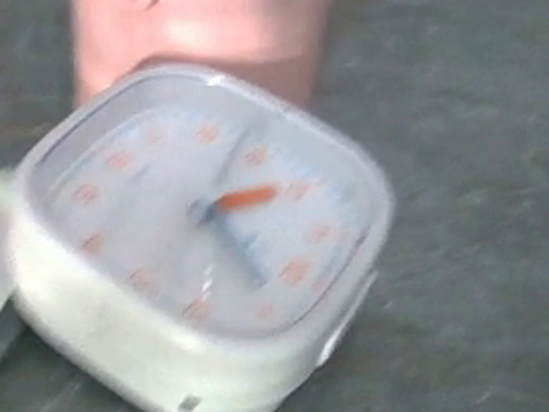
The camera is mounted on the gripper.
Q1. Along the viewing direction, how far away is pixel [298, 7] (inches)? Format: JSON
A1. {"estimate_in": 10}

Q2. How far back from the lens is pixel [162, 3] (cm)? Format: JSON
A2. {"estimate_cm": 24}

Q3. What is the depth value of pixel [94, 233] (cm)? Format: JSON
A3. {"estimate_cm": 20}

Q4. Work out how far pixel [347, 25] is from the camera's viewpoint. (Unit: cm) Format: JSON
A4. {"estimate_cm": 37}

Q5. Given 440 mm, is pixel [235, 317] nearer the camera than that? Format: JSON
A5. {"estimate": true}

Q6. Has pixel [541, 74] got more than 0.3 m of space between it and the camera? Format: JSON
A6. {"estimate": true}

